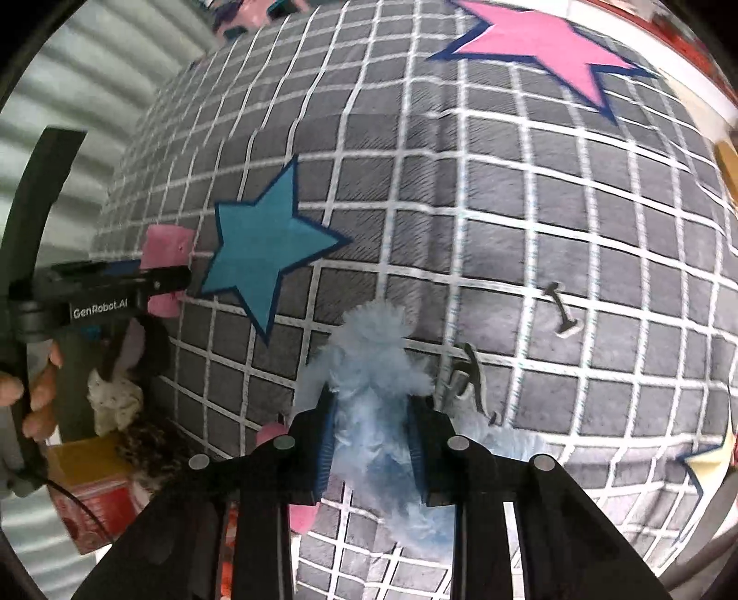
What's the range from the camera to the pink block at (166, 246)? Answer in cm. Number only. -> 17
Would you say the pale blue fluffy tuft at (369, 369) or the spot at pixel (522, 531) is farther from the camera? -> pale blue fluffy tuft at (369, 369)
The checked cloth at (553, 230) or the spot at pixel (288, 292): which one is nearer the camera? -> checked cloth at (553, 230)
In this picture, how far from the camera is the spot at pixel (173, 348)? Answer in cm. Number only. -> 21
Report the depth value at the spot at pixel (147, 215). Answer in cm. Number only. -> 24
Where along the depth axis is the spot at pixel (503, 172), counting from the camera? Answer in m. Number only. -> 0.14
